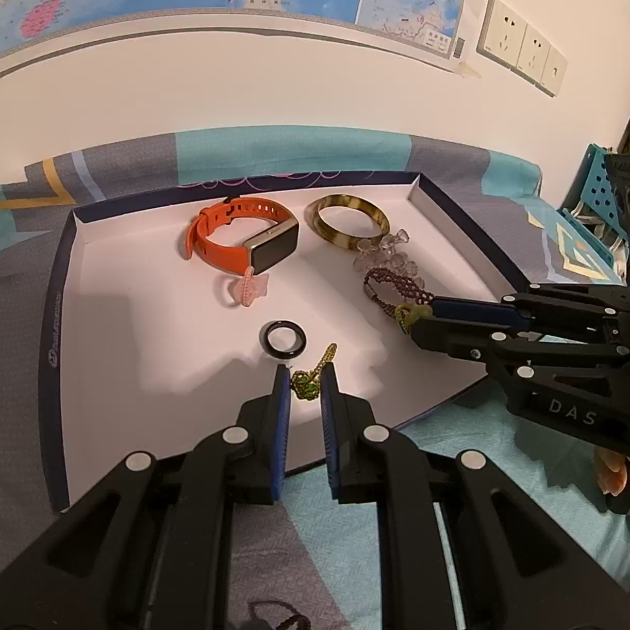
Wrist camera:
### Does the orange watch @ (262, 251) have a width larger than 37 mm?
Yes.

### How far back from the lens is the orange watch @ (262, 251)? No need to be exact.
182 mm.

